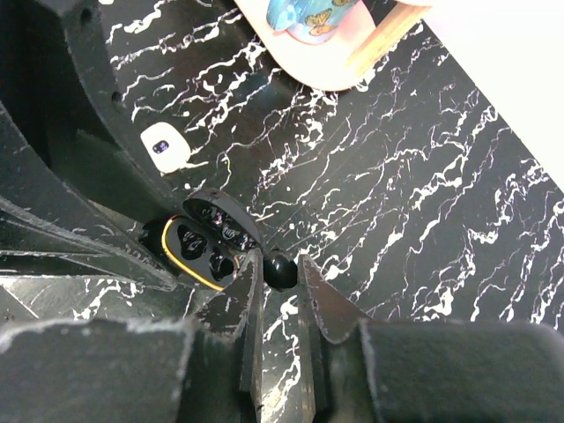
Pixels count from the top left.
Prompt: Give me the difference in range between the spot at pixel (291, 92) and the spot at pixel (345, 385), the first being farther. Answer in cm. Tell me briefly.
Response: About 42.9 centimetres.

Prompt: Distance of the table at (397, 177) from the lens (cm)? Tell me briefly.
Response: Roughly 51.1 centimetres from the viewpoint.

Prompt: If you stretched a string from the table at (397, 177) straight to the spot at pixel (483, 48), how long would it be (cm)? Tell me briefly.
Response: Roughly 28.1 centimetres.

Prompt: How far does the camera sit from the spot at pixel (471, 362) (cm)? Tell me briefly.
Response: Roughly 3.1 centimetres.

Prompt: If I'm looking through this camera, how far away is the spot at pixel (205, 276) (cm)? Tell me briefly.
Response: 16.8 centimetres or so.

